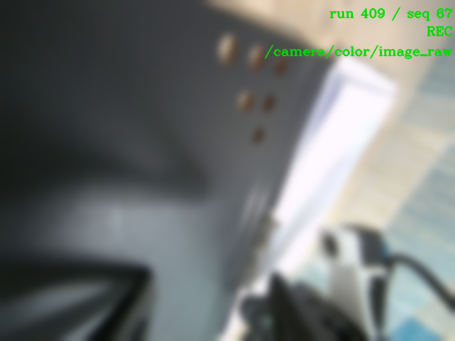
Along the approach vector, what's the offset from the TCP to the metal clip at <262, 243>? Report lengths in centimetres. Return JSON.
{"result_cm": 6.1}
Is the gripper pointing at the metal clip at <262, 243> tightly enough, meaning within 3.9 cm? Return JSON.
{"result": false}
